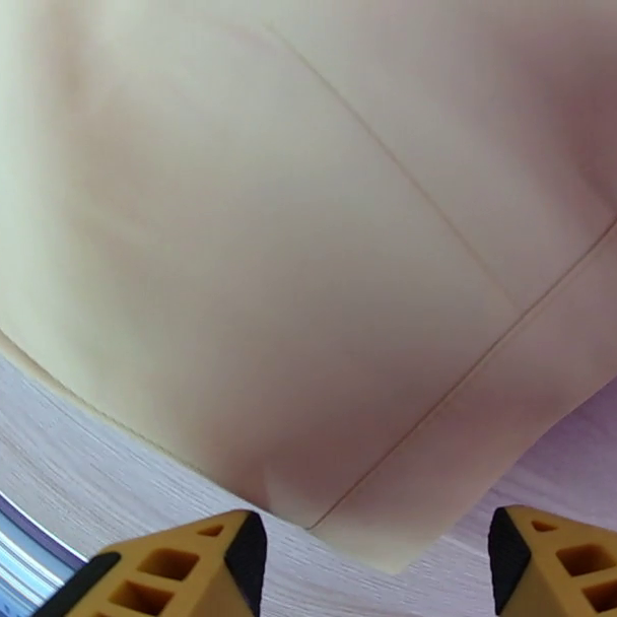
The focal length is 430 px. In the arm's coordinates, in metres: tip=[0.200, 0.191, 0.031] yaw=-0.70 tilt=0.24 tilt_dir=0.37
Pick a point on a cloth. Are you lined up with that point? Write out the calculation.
Cloth: pixel (306, 255)
Where the gripper would land: (371, 472)
Offset right in the picture ≈ -0.014 m
Offset up in the picture ≈ 0.060 m
Picture right, in the arm's axes = (cos(yaw), sin(yaw)) = (cos(-0.70), sin(-0.70)) = (0.765, -0.644)
Picture up, in the arm's axes = (-sin(yaw), cos(yaw)) = (0.644, 0.765)
Move = offset right × picture right + offset up × picture up = -0.014 × (0.765, -0.644) + 0.060 × (0.644, 0.765) = (0.028, 0.055) m
Target = tip + move = (0.200, 0.191) + (0.028, 0.055) = (0.228, 0.246) m
Distance to move = √(0.028² + 0.055²) = 0.062 m
Lined up (within 0.02 m)? 0.062 ≥ 0.02, so no
